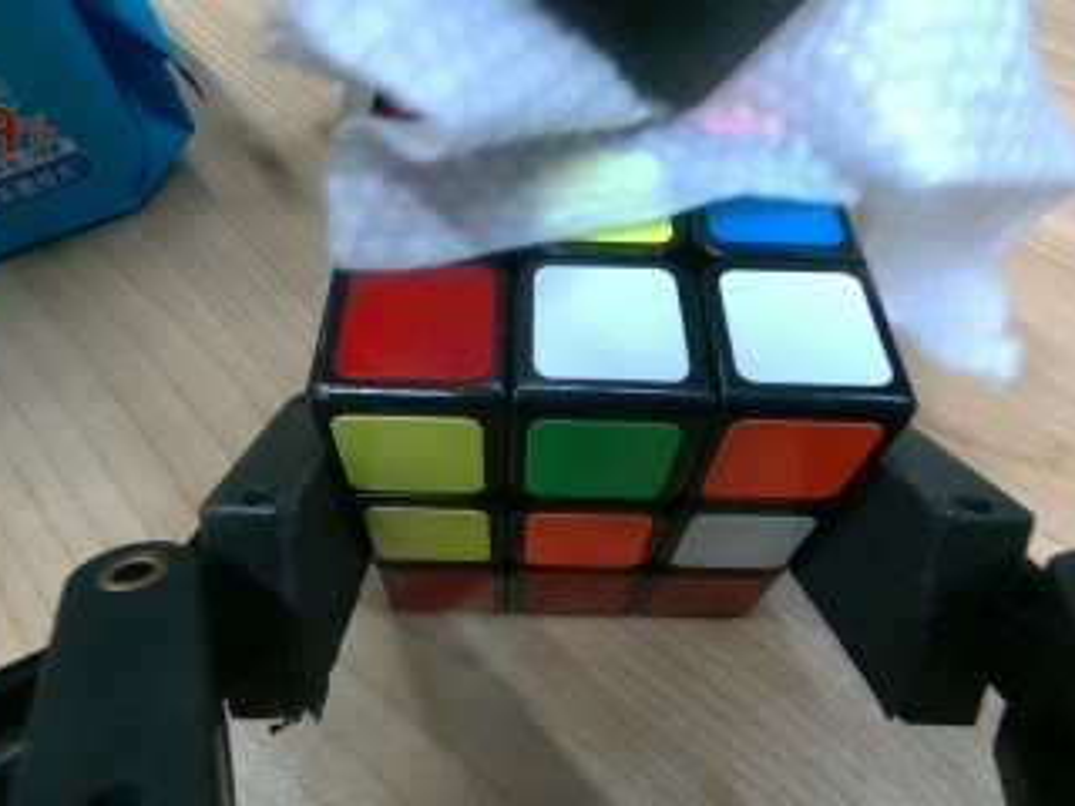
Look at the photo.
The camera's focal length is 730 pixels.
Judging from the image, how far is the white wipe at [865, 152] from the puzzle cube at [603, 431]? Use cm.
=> 4.5
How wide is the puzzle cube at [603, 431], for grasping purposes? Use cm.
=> 5.3
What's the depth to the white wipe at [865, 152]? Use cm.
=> 7.9
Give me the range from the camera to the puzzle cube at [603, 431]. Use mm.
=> 66
